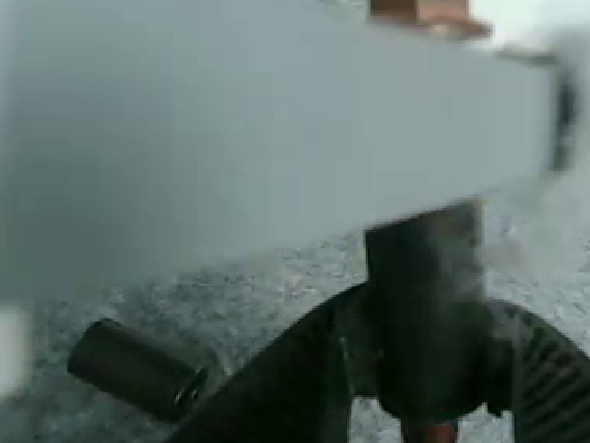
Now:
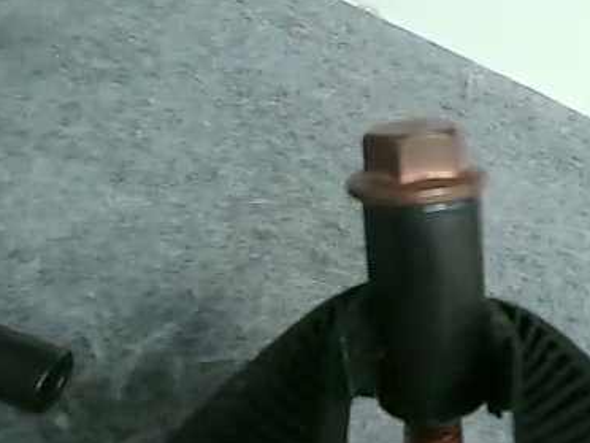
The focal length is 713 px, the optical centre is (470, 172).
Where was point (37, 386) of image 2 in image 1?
[176, 398]
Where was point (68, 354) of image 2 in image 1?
[204, 369]
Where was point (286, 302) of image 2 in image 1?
hidden
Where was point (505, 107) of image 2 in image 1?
out of view
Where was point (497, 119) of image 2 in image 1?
out of view
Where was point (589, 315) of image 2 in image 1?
out of view
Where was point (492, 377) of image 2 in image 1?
on the gripper
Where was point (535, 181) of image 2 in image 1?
out of view
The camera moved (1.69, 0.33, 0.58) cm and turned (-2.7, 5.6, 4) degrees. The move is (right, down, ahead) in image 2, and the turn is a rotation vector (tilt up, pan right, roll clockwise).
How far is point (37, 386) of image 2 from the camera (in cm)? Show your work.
In image 1: (176, 398)
Lens distortion: small
Without the rotation = (176, 398) rotated by (2.7, -5.6, -4) degrees = (112, 394)
Parallax in x = 112 − 37 = 75 px
Pixels from centre = 112 − 470 = -358 px
Depth = (focal length × move right − pixels from centre × move ahead) / parallax = (713 × 1.69 − (-358) × 0.58) / 75 = (1204.97 − (-207.64)) / 75 = 1412.61 / 75 = 18.8 cm
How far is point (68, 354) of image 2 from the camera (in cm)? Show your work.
In image 1: (204, 369)
Lens distortion: small
Without the rotation = (204, 369) rotated by (2.7, -5.6, -4) degrees = (139, 362)
Parallax in x = 139 − 68 = 71 px
Pixels from centre = 139 − 470 = -331 px
Depth = (focal length × move right − pixels from centre × move ahead) / parallax = (713 × 1.69 − (-331) × 0.58) / 71 = (1204.97 − (-191.98)) / 71 = 1396.95 / 71 = 19.7 cm
